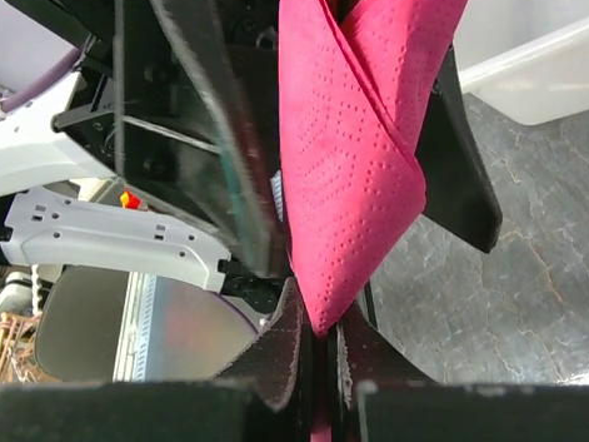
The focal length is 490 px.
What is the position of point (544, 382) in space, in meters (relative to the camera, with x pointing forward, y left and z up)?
(0.360, -0.192, -0.124)

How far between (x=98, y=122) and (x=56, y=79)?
0.062 metres

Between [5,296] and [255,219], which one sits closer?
[255,219]

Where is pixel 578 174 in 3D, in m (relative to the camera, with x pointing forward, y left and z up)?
(0.402, -0.244, 0.040)

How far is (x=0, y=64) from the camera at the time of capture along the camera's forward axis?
2.200ft

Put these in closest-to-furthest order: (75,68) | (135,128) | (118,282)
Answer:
(135,128)
(75,68)
(118,282)

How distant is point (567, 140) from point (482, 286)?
152 mm

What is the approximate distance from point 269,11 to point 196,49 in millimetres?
63

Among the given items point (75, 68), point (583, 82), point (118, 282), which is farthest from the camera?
point (118, 282)

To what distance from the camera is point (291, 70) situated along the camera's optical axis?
0.331 ft

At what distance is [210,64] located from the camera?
13.1 cm

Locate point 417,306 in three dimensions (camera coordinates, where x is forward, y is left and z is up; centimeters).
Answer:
(47.8, -12.2, -8.4)

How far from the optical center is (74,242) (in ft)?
1.437

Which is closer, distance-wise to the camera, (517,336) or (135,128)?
(135,128)

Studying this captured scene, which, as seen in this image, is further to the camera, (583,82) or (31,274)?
(31,274)

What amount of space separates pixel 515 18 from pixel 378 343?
52.5cm

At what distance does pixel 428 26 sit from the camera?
8.8 cm

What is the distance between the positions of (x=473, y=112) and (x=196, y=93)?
0.441 metres

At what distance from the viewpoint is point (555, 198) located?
1.343 feet

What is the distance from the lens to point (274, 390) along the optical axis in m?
0.071

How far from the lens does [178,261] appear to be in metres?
0.462

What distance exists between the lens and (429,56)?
0.297 ft

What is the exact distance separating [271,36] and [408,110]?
10.9 cm
